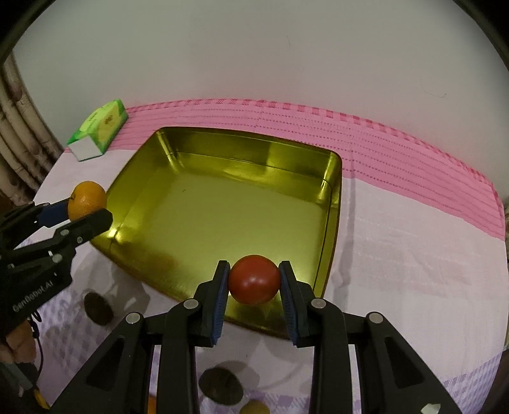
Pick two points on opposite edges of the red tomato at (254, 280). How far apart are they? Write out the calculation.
Physical size ≈ 3.0 cm
Endpoints: (254, 254), (254, 305)
Size in pixels = 305 - 254 = 51 px
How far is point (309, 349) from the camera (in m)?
0.140
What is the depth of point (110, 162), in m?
0.283
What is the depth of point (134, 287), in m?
0.175
